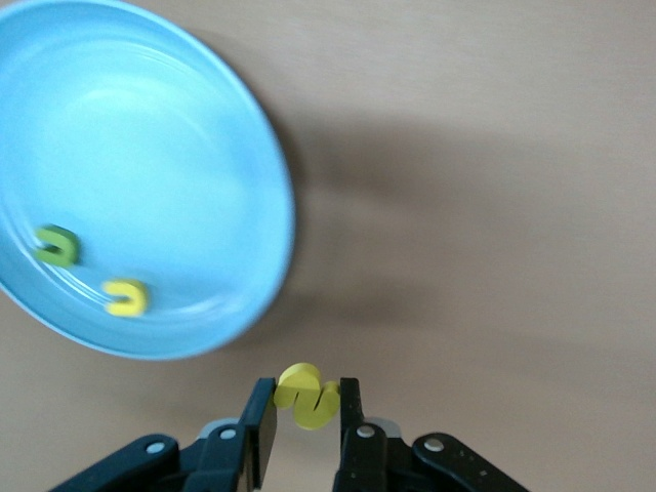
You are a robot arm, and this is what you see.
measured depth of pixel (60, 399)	30.4 cm
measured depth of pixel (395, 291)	24.1 cm
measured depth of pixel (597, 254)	21.9 cm
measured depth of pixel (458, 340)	24.9 cm
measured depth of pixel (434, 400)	26.8 cm
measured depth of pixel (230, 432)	11.7 cm
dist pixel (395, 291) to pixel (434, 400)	8.7 cm
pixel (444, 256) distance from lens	22.9 cm
